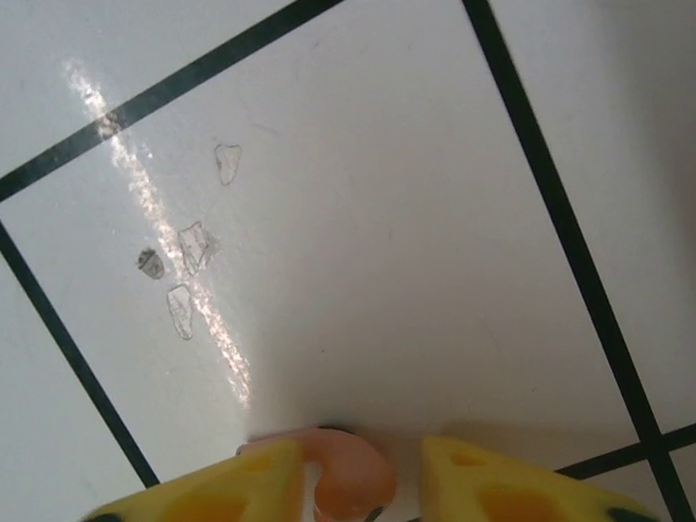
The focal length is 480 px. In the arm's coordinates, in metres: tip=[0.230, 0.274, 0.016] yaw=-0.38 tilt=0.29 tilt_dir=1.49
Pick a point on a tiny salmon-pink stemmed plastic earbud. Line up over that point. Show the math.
Tiny salmon-pink stemmed plastic earbud: at (357, 481)
Spot straight below the gripper: (359, 461)
Error right in the image ≈ -0.001 m
Error up in the image ≈ -0.004 m
Image right, in the arm's axes = (cos(yaw), sin(yaw)) = (cos(-0.38), sin(-0.38)) = (0.929, -0.371)
Image up, in the arm's axes = (-sin(yaw), cos(yaw)) = (0.371, 0.929)
Move = error right · image right + error up · image up = -0.001 · (0.929, -0.371) + (-0.004) · (0.371, 0.929) = (-0.002, -0.003) m
Target = tip + move = (0.230, 0.274) + (-0.002, -0.003) = (0.228, 0.271) m
Length of the move = √((-0.002)² + (-0.003)²) = 0.004 m
Lined up already (within 0.02 m)? 0.004 < 0.02, so yes
